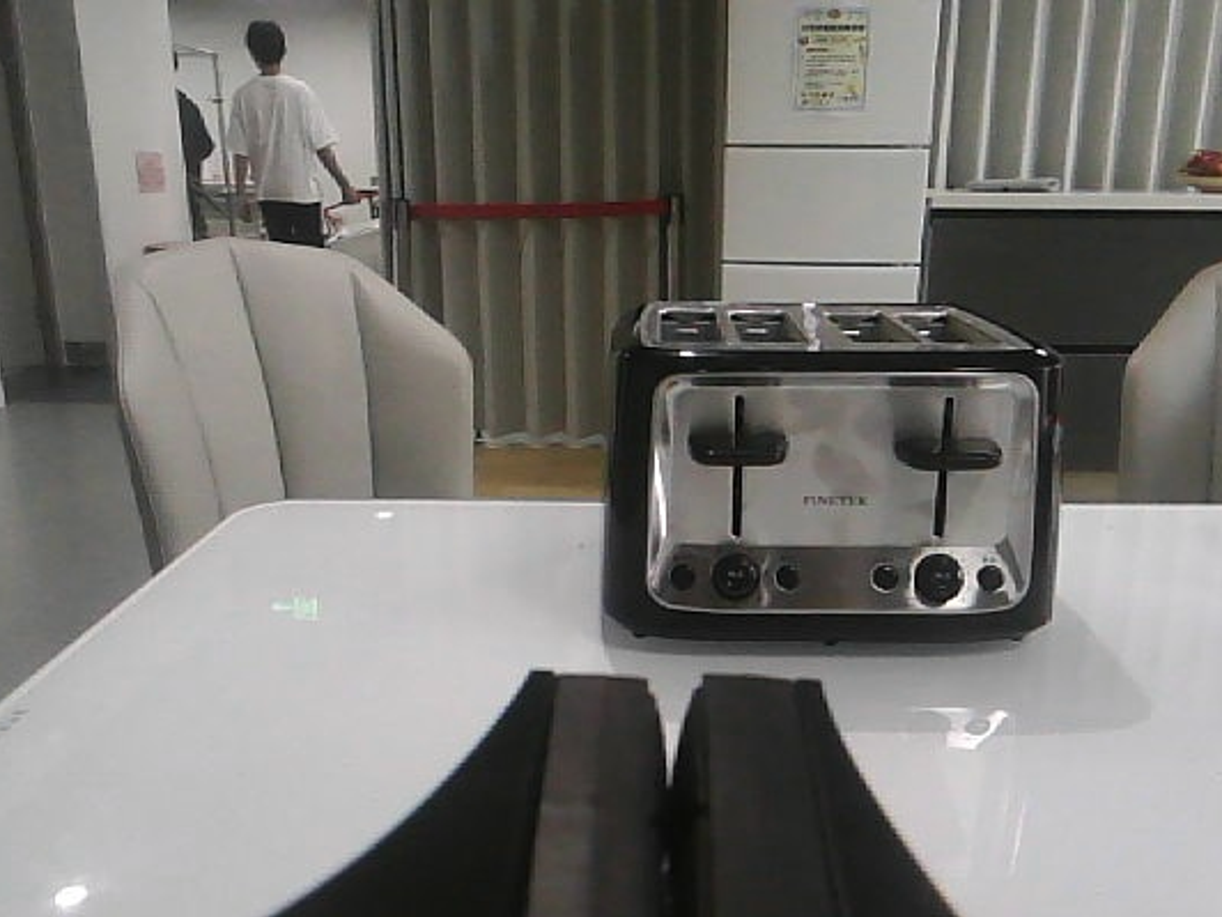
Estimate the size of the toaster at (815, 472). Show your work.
Actual size ≈ 25.1 cm
Endpoints: (607, 469), (1057, 477)
Size in pixels = √((1057 − 607)² + (477 − 469)²) = 450 px
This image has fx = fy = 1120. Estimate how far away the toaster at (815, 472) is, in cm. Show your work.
Depth = focal length × actual size / size in pixels = 1120 × 25.1 / 450 = 62.5 cm
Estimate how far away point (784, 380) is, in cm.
61.3
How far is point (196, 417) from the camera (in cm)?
148.0
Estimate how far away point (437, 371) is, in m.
1.60
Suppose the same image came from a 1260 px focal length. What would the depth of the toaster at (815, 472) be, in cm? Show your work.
Depth = focal length × actual size / size in pixels = 1260 × 25.1 / 450 = 70.3 cm
